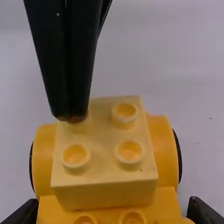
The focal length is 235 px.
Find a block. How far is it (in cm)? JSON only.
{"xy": [104, 190], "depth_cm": 7.5}
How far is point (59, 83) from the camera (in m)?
0.065
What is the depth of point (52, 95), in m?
0.067
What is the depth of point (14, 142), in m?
0.137
